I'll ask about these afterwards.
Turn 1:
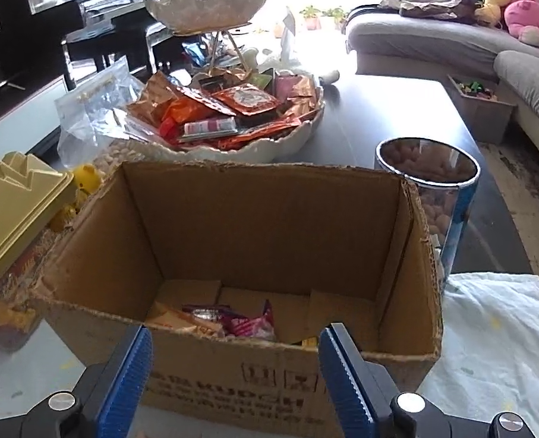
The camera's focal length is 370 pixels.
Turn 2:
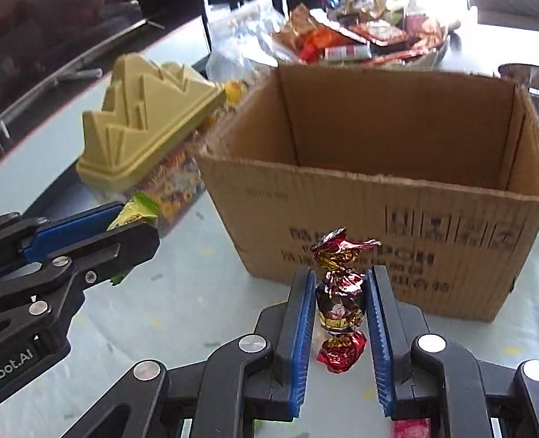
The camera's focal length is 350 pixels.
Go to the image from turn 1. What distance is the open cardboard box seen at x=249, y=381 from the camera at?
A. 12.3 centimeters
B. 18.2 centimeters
B
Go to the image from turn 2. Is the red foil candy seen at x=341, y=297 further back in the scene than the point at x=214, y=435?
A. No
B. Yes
B
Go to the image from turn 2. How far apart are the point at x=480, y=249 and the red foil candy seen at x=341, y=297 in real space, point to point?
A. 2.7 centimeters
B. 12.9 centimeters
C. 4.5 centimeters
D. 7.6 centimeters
B
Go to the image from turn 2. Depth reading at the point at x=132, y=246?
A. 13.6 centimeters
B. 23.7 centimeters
A
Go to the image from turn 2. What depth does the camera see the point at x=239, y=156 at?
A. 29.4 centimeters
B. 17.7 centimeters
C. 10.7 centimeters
A
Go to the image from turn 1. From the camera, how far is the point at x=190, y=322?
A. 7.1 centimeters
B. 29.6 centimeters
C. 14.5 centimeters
B
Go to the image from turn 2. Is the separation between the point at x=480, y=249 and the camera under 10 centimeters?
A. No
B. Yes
A
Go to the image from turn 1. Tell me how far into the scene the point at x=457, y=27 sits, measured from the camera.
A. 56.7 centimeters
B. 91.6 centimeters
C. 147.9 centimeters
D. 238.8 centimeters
C
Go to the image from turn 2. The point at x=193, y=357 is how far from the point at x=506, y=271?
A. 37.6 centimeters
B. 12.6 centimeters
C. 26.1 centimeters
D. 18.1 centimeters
C
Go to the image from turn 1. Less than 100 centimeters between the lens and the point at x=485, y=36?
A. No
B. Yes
A
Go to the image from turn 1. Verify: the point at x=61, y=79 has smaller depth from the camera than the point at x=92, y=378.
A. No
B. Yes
A
